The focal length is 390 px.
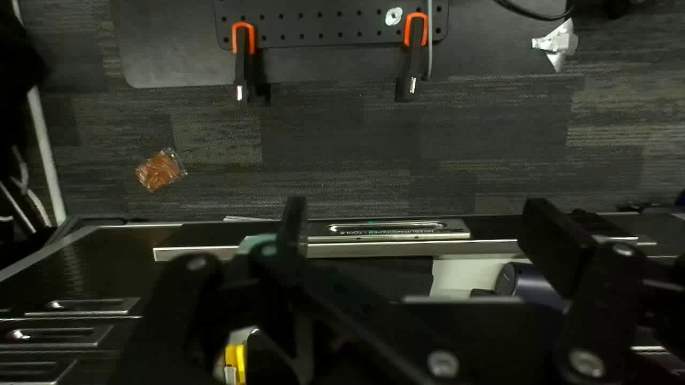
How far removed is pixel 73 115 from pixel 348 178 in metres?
1.097

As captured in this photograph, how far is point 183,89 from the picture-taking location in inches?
57.98

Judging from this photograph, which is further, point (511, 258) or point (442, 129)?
point (442, 129)

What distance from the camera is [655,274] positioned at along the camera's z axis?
11.2 centimetres

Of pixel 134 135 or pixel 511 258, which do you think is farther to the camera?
pixel 134 135

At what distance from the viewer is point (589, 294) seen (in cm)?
8.9

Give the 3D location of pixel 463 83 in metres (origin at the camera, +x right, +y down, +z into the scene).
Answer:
(0.426, -0.395, 1.402)

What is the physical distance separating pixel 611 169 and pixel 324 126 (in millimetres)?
1062

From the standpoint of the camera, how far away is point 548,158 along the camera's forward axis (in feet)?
4.739

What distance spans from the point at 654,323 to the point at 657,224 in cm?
132.6

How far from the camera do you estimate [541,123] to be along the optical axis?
1.417m

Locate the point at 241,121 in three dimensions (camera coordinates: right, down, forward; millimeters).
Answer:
(-389, -276, 1489)

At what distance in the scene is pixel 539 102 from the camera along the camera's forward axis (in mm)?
1399

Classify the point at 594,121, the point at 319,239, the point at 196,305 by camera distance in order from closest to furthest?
the point at 196,305
the point at 319,239
the point at 594,121

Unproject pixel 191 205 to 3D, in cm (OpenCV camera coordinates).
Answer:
(-61.8, 4.6, 159.3)

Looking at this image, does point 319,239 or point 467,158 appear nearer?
point 319,239

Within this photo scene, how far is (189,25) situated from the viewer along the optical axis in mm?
572

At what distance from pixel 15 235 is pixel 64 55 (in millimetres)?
780

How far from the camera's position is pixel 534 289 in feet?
1.733

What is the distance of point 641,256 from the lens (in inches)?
4.52

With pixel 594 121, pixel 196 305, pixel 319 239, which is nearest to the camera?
pixel 196 305

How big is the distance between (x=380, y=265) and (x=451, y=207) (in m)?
1.033

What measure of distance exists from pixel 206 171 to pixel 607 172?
1.510 m
